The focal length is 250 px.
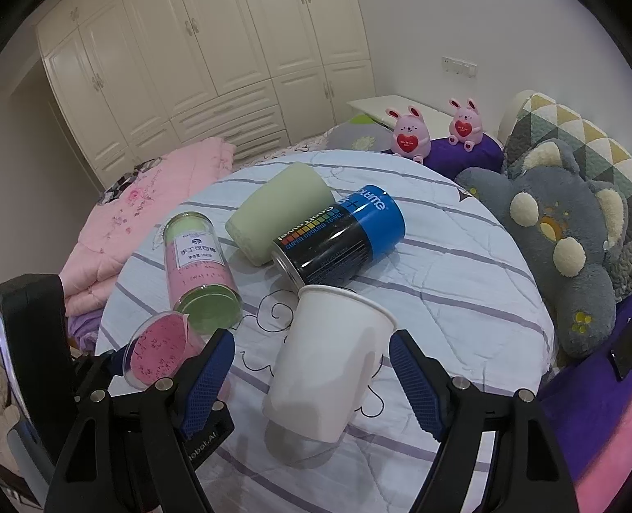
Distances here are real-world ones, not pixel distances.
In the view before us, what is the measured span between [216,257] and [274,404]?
149mm

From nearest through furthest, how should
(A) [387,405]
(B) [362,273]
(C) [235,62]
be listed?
(A) [387,405] < (B) [362,273] < (C) [235,62]

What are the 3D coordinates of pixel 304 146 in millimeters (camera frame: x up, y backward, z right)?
(668, -1431, -67)

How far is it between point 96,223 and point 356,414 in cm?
136.7

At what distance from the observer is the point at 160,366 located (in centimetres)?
14.2

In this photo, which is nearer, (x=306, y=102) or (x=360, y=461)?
(x=360, y=461)

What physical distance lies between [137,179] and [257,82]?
3.555ft

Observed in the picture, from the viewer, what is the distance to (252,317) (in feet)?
0.748

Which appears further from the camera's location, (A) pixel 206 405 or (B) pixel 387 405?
(B) pixel 387 405

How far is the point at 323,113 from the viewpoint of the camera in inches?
70.36

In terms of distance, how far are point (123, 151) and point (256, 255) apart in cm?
205.3

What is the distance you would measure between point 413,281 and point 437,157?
22.28 inches

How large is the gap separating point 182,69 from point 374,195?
6.184 feet

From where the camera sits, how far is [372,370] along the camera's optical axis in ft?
0.468

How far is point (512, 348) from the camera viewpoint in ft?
0.501

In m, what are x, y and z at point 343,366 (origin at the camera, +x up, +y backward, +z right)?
(-0.061, -0.131, 0.016)

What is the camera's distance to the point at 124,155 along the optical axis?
1453 millimetres

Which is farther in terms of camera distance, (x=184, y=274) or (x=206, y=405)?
(x=184, y=274)

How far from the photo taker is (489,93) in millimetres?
747

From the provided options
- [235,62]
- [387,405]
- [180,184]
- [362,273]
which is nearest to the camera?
[387,405]

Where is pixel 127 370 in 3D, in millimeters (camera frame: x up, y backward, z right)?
(-80, -130, -136)

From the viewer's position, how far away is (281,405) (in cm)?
12.4

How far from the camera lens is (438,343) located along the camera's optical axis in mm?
175
